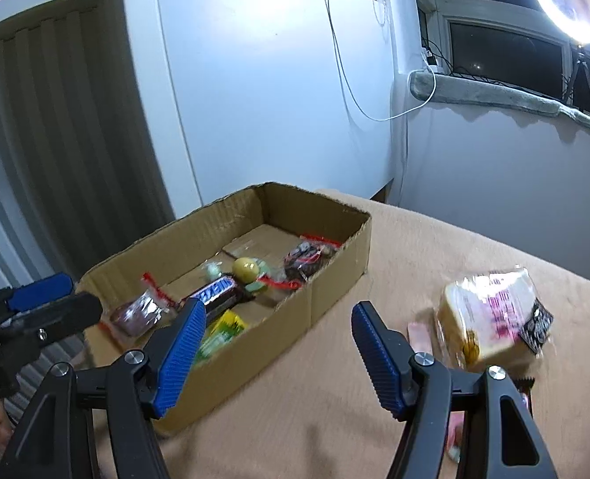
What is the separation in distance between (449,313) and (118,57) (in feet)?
1.304

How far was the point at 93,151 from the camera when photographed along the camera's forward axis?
28.2 cm

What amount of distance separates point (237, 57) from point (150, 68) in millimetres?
120

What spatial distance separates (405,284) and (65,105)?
466mm

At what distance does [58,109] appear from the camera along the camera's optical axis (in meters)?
0.220

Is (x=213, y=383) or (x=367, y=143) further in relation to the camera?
(x=367, y=143)

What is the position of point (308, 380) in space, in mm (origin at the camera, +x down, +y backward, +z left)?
(107, -187, -12)

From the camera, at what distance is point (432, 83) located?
553mm

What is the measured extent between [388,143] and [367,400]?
2.239 feet

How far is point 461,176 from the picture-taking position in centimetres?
63.7

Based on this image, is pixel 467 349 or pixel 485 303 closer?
pixel 467 349

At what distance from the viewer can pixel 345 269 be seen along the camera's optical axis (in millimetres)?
232

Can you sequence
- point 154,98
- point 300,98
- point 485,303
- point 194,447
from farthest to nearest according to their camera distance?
point 300,98 > point 154,98 > point 485,303 > point 194,447

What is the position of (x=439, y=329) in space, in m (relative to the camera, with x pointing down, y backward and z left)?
(0.074, -0.193, -0.120)

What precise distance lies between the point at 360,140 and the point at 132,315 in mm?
547

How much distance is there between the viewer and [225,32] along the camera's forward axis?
0.810ft

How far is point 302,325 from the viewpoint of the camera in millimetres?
209

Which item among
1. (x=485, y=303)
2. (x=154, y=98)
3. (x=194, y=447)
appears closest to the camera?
(x=194, y=447)

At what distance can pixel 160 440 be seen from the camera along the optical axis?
0.141 meters

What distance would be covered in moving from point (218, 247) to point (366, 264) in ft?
0.582

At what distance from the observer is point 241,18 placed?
253 millimetres

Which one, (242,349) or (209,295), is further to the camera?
(209,295)

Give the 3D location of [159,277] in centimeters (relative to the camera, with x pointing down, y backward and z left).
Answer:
(4.3, -27.6, 15.1)
